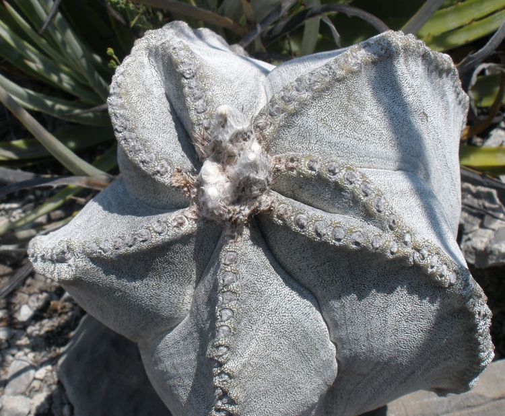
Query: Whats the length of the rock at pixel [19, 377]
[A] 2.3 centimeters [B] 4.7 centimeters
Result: A
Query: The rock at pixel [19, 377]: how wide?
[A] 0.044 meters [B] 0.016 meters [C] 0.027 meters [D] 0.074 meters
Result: B
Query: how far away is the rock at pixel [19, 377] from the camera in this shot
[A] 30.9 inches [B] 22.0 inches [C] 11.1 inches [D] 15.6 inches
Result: B
